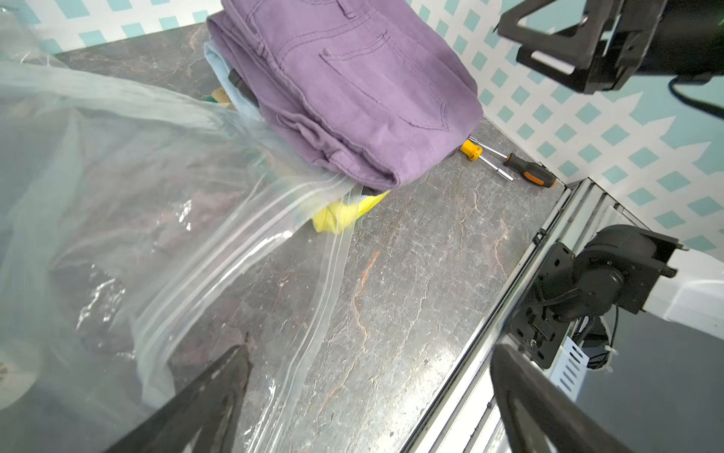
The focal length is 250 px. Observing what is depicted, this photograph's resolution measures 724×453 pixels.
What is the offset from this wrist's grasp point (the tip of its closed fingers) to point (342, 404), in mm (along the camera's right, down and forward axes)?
(-25, 137, 180)

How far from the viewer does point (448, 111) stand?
1.008ft

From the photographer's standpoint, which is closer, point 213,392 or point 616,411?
point 213,392

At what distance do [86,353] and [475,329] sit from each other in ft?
1.427

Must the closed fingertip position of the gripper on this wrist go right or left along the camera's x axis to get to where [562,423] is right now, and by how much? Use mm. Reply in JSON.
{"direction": "right", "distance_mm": 48}

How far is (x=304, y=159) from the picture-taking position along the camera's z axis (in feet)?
0.819

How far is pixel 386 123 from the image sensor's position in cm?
24.0

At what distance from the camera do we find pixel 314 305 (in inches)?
12.33

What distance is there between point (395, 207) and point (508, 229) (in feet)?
0.665

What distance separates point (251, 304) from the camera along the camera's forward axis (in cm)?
29.8

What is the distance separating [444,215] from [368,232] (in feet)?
0.444

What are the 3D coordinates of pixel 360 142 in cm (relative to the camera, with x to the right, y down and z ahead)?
(-0.4, -6.5, 22.7)

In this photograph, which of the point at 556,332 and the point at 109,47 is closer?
the point at 556,332

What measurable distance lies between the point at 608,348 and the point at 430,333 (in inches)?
11.07

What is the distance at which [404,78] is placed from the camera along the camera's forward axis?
298 mm

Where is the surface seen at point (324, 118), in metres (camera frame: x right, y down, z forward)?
(-0.037, -0.088, 0.234)

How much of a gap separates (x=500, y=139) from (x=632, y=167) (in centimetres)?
24.2

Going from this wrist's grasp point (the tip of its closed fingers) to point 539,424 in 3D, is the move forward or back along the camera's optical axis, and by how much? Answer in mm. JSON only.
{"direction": "back", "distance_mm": 24}

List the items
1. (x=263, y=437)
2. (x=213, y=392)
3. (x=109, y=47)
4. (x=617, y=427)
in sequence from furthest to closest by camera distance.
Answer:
(x=109, y=47) > (x=617, y=427) > (x=263, y=437) > (x=213, y=392)

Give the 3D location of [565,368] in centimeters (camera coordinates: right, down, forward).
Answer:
(27.5, 19.0, 34.7)

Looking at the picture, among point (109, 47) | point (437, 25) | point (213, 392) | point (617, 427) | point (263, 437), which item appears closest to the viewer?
point (213, 392)

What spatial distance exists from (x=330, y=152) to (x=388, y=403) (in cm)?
26.3

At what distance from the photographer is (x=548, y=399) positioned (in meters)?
0.068

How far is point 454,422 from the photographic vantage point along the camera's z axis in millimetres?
292

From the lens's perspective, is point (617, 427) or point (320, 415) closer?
point (320, 415)

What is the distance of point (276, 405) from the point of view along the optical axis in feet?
0.861

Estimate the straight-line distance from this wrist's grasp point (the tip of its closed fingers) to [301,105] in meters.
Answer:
0.218
